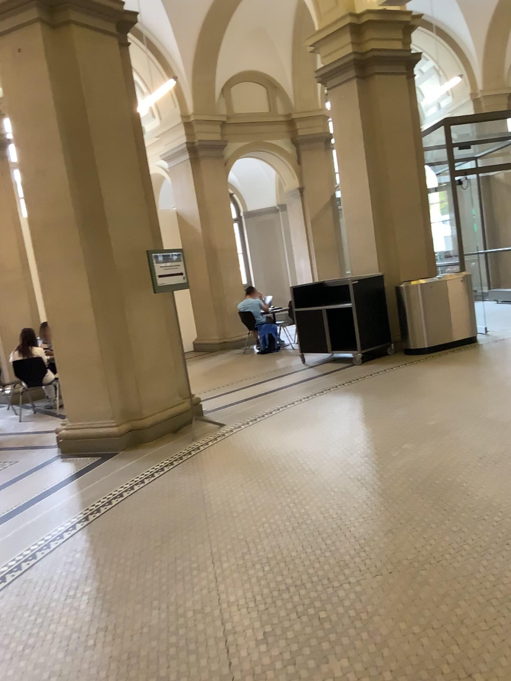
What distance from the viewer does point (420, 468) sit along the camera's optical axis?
3754 millimetres

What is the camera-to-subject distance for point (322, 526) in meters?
3.16

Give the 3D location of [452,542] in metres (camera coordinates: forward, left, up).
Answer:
(2.76, -0.95, -0.99)

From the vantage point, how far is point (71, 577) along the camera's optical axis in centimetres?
304

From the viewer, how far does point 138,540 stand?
3.35 meters

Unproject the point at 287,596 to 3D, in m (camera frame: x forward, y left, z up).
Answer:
(2.55, -0.14, -1.15)

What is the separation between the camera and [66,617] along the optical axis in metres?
2.67

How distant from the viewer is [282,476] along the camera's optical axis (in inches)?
159

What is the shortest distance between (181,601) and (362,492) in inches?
54.0

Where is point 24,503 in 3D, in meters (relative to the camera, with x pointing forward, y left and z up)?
(4.23, 1.73, -1.22)

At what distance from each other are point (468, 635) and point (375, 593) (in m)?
0.44

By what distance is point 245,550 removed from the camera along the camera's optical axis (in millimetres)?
3021

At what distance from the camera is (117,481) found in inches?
173

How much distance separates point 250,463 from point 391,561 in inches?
73.7

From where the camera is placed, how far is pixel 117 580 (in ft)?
9.61
